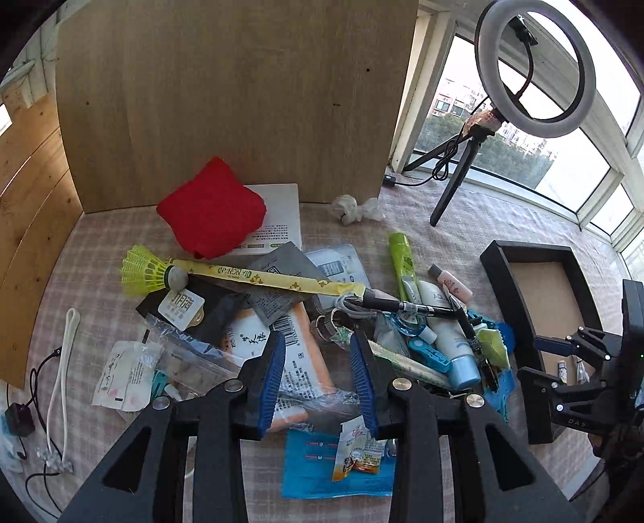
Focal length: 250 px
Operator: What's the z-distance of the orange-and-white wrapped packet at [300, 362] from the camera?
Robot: I'd say 194mm.
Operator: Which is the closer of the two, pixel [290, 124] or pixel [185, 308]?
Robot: Pixel [185, 308] is the nearer one.
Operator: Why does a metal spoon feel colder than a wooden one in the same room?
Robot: Metal conducts heat away from your hand faster than wood does.
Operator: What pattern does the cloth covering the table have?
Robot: A checked pattern
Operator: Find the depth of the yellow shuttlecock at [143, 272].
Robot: 217mm or so.
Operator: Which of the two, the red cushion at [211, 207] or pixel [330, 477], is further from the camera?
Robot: the red cushion at [211, 207]
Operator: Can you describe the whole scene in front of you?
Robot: A cluttered pile of small items, including packets, tubes, cables and a shuttlecock, sits on a cloth-covered table in front of a large wooden board. A ring light on a tripod stands by the windows at the upper right, with an open black box below it. Black gripper jaws with blue inner faces reach in from the bottom, and another dark mechanical gripper is at the right.
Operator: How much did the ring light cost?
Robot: I can't tell from the photo.
